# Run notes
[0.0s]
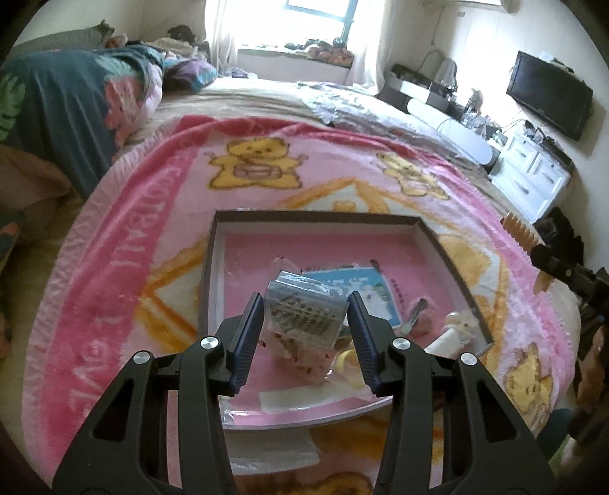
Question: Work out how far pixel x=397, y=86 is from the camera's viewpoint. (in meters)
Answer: 2.06 m

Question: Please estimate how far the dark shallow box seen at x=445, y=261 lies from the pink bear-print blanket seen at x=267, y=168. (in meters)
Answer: 0.35 m

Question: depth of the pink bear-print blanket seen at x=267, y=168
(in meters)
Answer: 0.42 m

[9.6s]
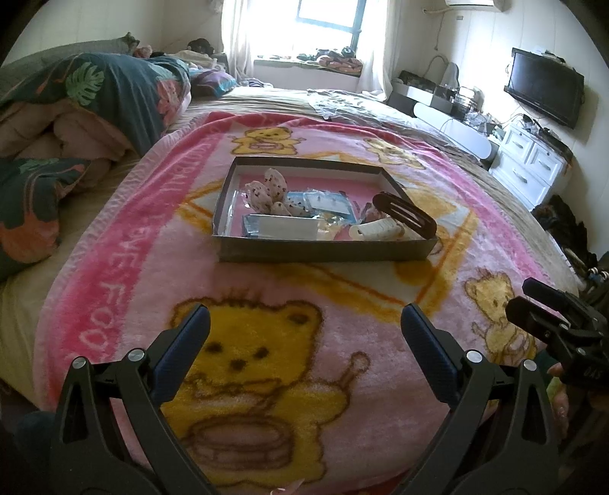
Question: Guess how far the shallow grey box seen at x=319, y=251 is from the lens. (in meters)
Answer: 0.27 m

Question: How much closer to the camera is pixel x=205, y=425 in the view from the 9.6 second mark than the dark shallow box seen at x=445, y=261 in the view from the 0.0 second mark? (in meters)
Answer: 0.15 m

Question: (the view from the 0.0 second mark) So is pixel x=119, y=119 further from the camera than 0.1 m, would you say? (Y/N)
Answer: Y

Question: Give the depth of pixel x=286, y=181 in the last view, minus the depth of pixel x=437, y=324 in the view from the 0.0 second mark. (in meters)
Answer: 0.18 m

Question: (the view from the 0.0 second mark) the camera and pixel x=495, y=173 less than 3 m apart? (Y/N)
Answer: Y

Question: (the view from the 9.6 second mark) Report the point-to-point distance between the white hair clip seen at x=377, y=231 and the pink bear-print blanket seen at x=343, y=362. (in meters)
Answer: 0.17 m

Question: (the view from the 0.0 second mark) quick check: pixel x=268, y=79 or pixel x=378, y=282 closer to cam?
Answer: Pixel x=378, y=282

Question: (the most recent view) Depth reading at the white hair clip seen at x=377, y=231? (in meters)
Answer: 0.29 m

